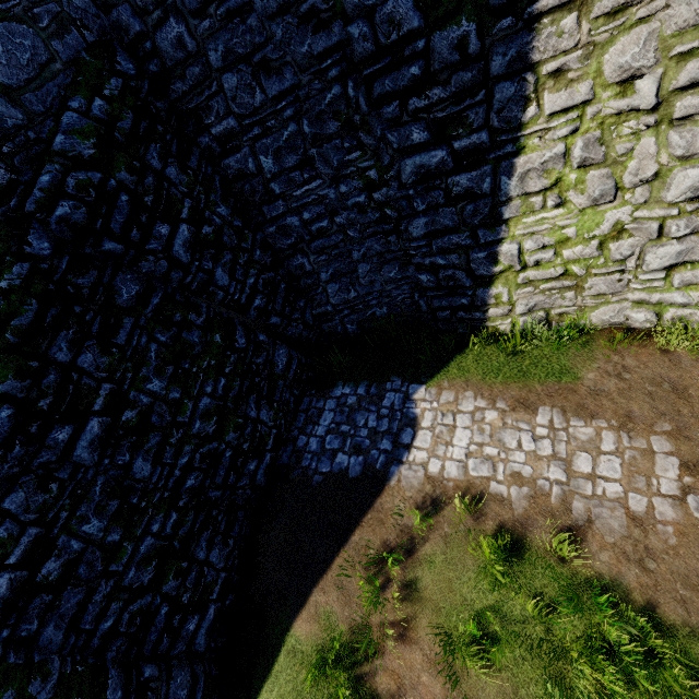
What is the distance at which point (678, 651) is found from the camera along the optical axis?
3.90m

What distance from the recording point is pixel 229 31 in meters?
5.03

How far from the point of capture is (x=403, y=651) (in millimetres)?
4984

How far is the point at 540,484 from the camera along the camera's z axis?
17.5 feet

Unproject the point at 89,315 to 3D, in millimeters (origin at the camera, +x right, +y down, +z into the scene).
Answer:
(-3520, -465, 4723)

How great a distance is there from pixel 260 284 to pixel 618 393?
6.55 meters

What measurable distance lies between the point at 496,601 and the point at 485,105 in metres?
6.80

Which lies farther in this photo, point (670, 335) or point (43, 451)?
point (670, 335)

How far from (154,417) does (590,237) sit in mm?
7326

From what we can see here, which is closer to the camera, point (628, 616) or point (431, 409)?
point (628, 616)

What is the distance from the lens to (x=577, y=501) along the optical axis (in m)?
5.04

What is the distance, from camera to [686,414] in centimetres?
519

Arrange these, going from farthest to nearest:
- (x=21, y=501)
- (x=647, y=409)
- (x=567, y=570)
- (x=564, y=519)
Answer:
(x=647, y=409)
(x=564, y=519)
(x=567, y=570)
(x=21, y=501)

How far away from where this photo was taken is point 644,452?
510 centimetres

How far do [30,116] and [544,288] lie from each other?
8.04 m

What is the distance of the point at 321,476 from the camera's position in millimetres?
6664

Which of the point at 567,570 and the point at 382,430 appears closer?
the point at 567,570

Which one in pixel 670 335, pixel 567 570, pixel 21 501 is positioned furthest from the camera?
pixel 670 335

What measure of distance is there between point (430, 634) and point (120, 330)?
614 centimetres

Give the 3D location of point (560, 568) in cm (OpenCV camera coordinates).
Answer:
(284, 295, 470)

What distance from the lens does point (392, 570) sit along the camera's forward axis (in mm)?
5344

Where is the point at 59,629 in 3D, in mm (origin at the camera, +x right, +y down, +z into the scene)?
(-3546, 3425, 4273)

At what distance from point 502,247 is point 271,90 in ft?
14.7
